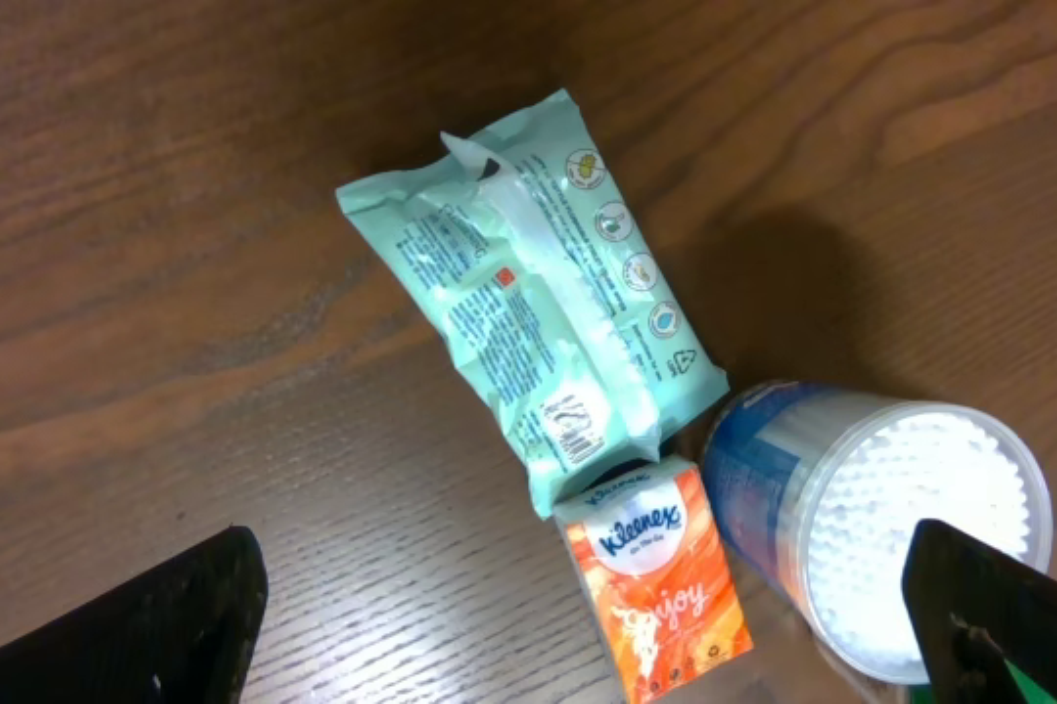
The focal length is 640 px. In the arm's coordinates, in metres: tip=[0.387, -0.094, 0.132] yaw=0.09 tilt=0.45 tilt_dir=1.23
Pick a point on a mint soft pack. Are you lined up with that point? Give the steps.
Mint soft pack: pixel (531, 294)
Where the gripper would land: (501, 443)
Gap right in the picture ≈ 0.009 m
Gap up in the picture ≈ 0.050 m
Picture right, in the arm's axes = (cos(yaw), sin(yaw)) = (cos(0.09), sin(0.09)) = (0.996, 0.090)
Picture up, in the arm's axes = (-sin(yaw), cos(yaw)) = (-0.090, 0.996)
Move = gap right × picture right + gap up × picture up = 0.009 × (0.996, 0.090) + 0.050 × (-0.090, 0.996) = (0.004, 0.051) m
Target = tip + move = (0.387, -0.094) + (0.004, 0.051) = (0.391, -0.043) m
Distance to move = √(0.004² + 0.051²) = 0.051 m
Lined up (within 0.02 m)? 0.051 ≥ 0.02, so no
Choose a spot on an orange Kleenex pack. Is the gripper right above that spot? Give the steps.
Orange Kleenex pack: pixel (658, 575)
Where the gripper would land: (501, 443)
Gap right in the picture ≈ 0.052 m
Gap up in the picture ≈ -0.045 m
Picture right, in the arm's axes = (cos(yaw), sin(yaw)) = (cos(0.09), sin(0.09)) = (0.996, 0.090)
Picture up, in the arm's axes = (-sin(yaw), cos(yaw)) = (-0.090, 0.996)
Move = gap right × picture right + gap up × picture up = 0.052 × (0.996, 0.090) + (-0.045) × (-0.090, 0.996) = (0.056, -0.040) m
Target = tip + move = (0.387, -0.094) + (0.056, -0.040) = (0.443, -0.134) m
Distance to move = √(0.056² + (-0.040)²) = 0.069 m
Lined up (within 0.02 m)? 0.069 ≥ 0.02, so no
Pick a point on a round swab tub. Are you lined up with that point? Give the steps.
Round swab tub: pixel (893, 521)
Where the gripper would land: (501, 443)
Gap right in the picture ≈ 0.105 m
Gap up in the picture ≈ -0.015 m
Picture right, in the arm's axes = (cos(yaw), sin(yaw)) = (cos(0.09), sin(0.09)) = (0.996, 0.090)
Picture up, in the arm's axes = (-sin(yaw), cos(yaw)) = (-0.090, 0.996)
Move = gap right × picture right + gap up × picture up = 0.105 × (0.996, 0.090) + (-0.015) × (-0.090, 0.996) = (0.106, -0.005) m
Target = tip + move = (0.387, -0.094) + (0.106, -0.005) = (0.493, -0.099) m
Distance to move = √(0.106² + (-0.005)²) = 0.106 m
Lined up (within 0.02 m)? 0.106 ≥ 0.02, so no
